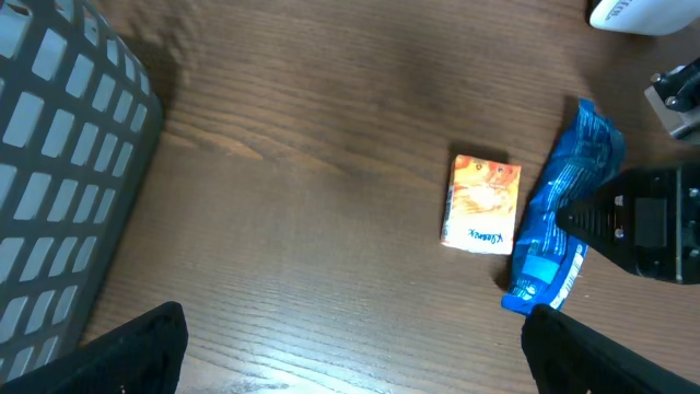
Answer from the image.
1. Jaw opening for the orange packet at pixel <482, 195>? Give it in centimetres. Digits only.
5.3
2. How far do you reckon the blue packet at pixel <586, 157> is from the orange packet at pixel <482, 195>? Give it in centimetres. Digits only.
9.6
